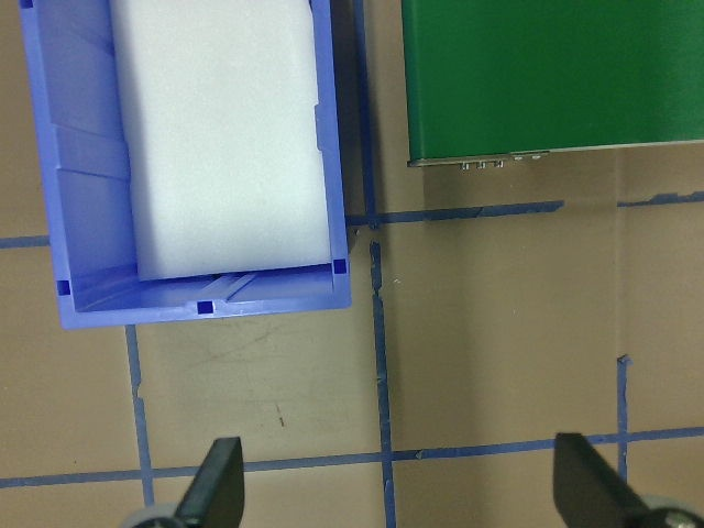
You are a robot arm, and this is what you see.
1. What is the Euclidean distance between the white foam liner at (x=219, y=131) and the point at (x=656, y=385)? (Unit: inches) Number only.
19
2. Is the point at (x=340, y=482) more remote from the camera than the white foam liner at (x=219, y=131)? Return a boolean.
true
3. Camera-to-point at (x=367, y=215) range? (Unit: inches) Number only.
19
